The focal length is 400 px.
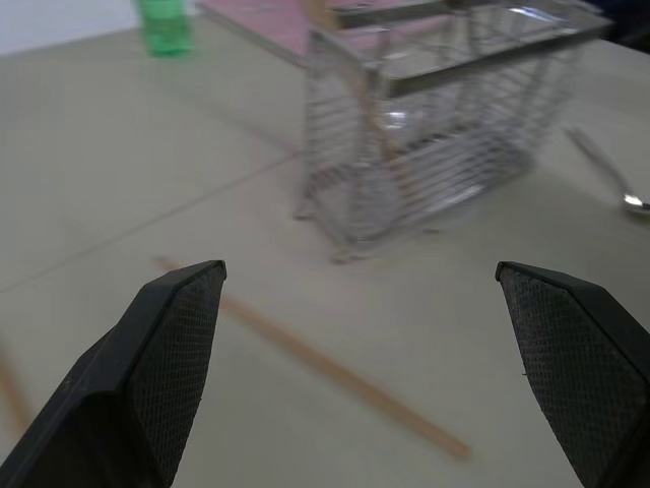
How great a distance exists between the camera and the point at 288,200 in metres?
0.35

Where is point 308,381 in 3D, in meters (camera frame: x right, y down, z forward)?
(-0.010, 0.079, 0.233)

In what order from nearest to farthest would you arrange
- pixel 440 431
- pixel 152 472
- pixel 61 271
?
pixel 152 472 < pixel 440 431 < pixel 61 271

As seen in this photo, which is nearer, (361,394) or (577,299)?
(577,299)

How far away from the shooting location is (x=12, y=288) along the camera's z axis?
27.7 cm

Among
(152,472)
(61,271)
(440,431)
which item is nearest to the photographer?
(152,472)

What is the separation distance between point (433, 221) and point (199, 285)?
26.5cm

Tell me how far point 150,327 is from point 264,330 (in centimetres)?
19.6

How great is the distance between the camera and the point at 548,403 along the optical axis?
0.261 ft

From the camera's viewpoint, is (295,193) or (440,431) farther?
(295,193)

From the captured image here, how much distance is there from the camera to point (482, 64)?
9.40 inches

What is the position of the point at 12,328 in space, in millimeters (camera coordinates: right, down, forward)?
(-200, 54, 253)

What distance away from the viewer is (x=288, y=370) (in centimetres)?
23.7

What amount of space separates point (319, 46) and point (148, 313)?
0.722ft

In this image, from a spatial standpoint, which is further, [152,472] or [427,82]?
[427,82]

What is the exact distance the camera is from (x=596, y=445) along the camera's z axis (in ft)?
0.21

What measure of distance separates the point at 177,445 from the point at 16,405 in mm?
215

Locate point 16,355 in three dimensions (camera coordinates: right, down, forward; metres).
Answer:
(-0.187, 0.067, 0.240)

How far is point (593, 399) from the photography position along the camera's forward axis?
6.6 cm

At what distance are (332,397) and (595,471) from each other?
0.574 ft

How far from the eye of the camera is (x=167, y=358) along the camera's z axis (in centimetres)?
6.7

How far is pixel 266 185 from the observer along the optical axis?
364 mm

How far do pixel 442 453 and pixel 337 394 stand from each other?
0.06 metres
